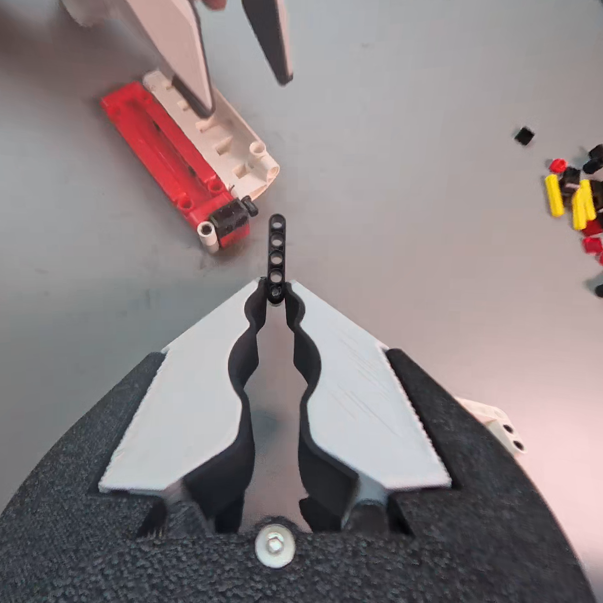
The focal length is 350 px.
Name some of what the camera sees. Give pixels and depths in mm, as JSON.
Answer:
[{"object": "assembly", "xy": [175, 152], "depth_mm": 174}]

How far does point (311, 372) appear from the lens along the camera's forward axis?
0.101 metres

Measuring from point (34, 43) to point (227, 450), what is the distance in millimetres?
239

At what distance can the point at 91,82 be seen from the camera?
18.4 cm

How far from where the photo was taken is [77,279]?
15.7 cm

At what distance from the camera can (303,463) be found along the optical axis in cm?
7.6

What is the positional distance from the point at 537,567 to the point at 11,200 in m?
0.223

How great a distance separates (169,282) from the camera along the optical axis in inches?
6.45

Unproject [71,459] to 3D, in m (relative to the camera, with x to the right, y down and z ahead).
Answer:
(-0.044, 0.030, 0.063)

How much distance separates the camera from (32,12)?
0.189 m

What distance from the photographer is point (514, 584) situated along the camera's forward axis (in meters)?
0.051

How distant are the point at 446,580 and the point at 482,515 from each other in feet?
0.053

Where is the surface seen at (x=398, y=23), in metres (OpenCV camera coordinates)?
(0.056, -0.164, 0.225)

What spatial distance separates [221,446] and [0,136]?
200 mm

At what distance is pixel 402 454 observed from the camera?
69mm
